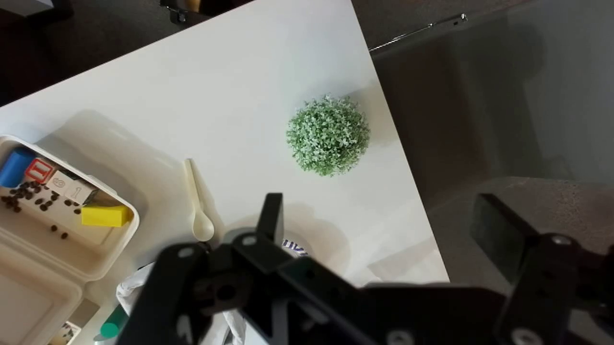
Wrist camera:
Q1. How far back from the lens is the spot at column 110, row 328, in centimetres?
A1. 58.1 centimetres

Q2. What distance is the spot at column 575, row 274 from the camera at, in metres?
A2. 0.092 metres

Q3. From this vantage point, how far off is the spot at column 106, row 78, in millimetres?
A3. 562 millimetres

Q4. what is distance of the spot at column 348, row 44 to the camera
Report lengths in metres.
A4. 0.579 metres

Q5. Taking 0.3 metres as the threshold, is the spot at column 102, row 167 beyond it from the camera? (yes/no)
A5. yes

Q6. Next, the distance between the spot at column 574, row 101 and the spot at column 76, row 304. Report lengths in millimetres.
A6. 1032 millimetres

